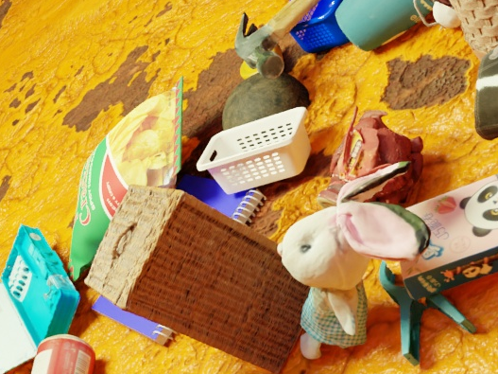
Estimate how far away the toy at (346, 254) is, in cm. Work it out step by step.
Edges: (408, 162), (304, 356)
Actual size ≈ 19.5 cm
Apparent size = sqrt((408 - 304)^2 + (356 - 162)^2) = 220 px
Focal length ≈ 870 px
Depth = focal length * actual size / apparent size = 870 * 19.5 / 220 = 77.1 cm
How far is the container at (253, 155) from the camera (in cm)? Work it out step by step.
Edges: (197, 169), (307, 135)
Actual size ≈ 13.5 cm
Apparent size = sqrt((307 - 197)^2 + (169 - 135)^2) = 115 px
Depth = focal length * actual size / apparent size = 870 * 13.5 / 115 = 102.1 cm
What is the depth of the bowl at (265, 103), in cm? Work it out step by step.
Edges: (221, 115), (307, 90)
Actual size ≈ 11.3 cm
Apparent size = sqrt((307 - 221)^2 + (115 - 90)^2) = 90 px
Depth = focal length * actual size / apparent size = 870 * 11.3 / 90 = 109.2 cm
